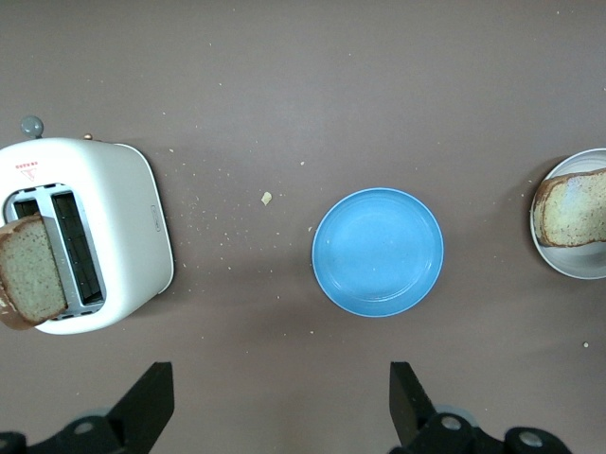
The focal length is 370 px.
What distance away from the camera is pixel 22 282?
0.356 meters

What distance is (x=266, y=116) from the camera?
0.541 meters

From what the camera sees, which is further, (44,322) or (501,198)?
(501,198)

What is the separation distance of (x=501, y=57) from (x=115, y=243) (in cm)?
58.2

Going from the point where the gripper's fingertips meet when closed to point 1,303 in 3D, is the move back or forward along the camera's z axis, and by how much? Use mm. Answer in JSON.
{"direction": "forward", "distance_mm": 170}

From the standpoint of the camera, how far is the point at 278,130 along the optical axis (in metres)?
0.544

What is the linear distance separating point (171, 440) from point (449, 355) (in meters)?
0.486

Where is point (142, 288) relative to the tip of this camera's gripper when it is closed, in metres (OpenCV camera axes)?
(-0.191, 0.008, 0.286)

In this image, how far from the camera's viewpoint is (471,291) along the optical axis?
0.586 meters

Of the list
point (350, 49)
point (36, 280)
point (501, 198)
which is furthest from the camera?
point (501, 198)

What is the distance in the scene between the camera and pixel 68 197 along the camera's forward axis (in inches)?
16.37

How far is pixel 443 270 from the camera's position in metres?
0.580

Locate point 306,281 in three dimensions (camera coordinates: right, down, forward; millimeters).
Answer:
(0, 79, 578)

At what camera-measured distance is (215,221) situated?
56.2 centimetres

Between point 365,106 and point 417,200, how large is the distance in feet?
0.524

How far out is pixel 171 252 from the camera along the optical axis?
1.816ft

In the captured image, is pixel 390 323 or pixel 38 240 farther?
pixel 390 323

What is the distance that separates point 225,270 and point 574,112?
1.913ft

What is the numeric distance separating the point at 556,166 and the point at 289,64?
16.74 inches

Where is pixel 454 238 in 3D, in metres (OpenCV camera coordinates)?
(0.233, 0.012, 0.573)

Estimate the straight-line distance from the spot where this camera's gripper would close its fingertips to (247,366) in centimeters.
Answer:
46.9

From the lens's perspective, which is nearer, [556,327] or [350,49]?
[350,49]

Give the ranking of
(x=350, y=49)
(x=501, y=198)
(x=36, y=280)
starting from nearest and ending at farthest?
1. (x=36, y=280)
2. (x=350, y=49)
3. (x=501, y=198)

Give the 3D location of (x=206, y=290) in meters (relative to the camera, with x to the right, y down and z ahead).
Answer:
(-0.156, 0.094, 0.577)

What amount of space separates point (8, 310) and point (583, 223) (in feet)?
2.375

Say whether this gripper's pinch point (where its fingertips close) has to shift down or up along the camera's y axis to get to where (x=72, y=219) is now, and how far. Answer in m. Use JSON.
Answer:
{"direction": "up", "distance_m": 0.075}

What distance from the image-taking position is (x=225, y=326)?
58.7cm
